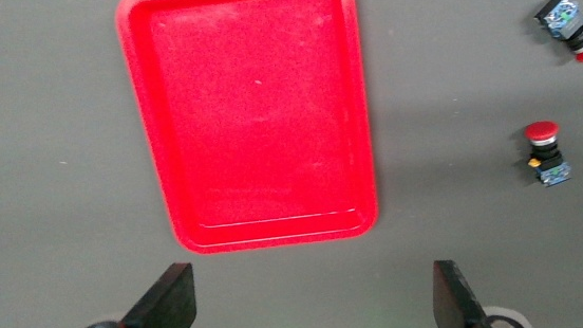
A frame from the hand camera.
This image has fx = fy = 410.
(1) From which side should air be blown at the red-capped button near [545, 129] to move it away from the photo's middle, right or left?
Solution: Left
(2) Which side edge of the image is the red-capped button near [545, 129] close to, left or right?
Solution: Right
